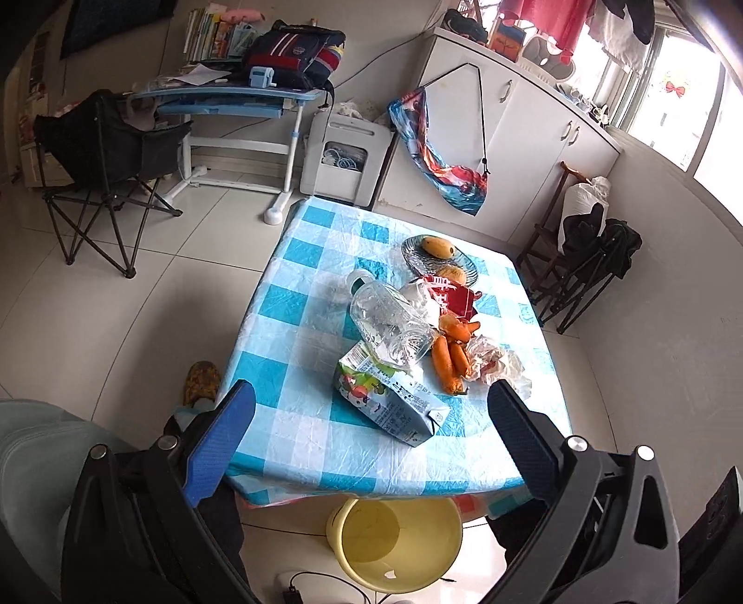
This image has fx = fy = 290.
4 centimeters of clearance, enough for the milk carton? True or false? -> false
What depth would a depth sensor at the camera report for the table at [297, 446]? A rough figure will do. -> 25 centimeters
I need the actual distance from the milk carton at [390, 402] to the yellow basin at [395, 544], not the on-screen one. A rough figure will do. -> 48 centimeters
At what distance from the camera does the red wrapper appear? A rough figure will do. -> 42 centimeters
